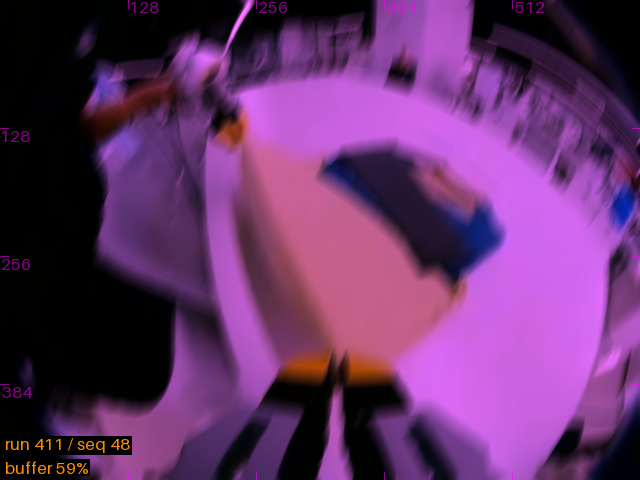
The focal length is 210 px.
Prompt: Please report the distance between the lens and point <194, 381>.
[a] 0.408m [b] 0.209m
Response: [b] 0.209m

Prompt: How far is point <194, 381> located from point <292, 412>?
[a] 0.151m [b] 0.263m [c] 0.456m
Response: [b] 0.263m

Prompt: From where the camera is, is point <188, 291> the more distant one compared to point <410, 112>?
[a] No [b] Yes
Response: [a] No

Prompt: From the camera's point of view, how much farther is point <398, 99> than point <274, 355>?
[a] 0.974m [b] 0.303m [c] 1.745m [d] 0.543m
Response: [d] 0.543m

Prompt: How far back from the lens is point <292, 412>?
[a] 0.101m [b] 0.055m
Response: [b] 0.055m

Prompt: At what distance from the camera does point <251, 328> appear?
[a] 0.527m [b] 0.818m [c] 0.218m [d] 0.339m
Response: [c] 0.218m

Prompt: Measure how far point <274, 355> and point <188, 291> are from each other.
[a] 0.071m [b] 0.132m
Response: [b] 0.132m

